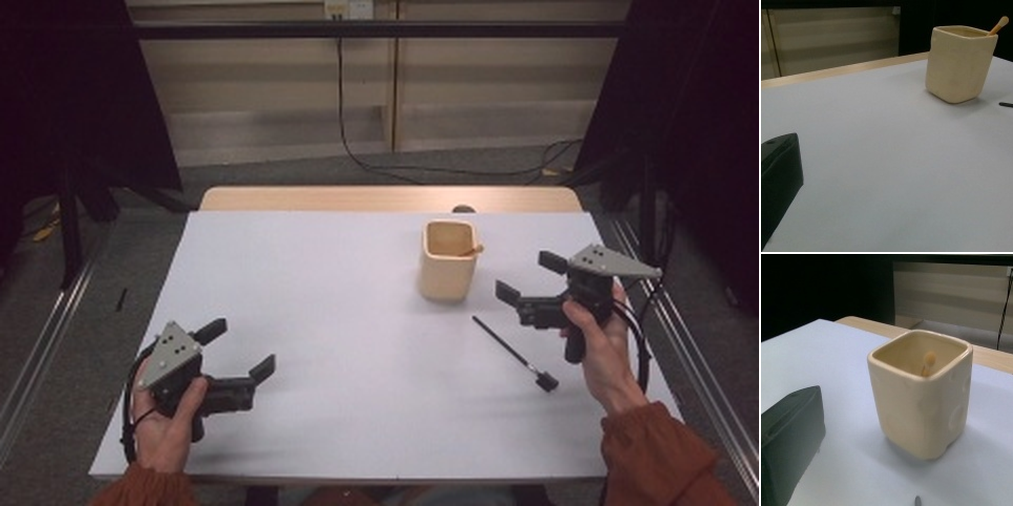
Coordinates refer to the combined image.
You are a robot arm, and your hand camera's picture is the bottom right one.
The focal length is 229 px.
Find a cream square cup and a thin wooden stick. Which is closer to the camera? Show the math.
Cream square cup: pixel (922, 392), depth ≈ 18.3 cm
Thin wooden stick: pixel (928, 363), depth ≈ 26.1 cm
Depths: 18.3 < 26.1
Closer: cream square cup
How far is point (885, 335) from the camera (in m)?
0.572
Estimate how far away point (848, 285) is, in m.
1.150
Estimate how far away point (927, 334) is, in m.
0.249
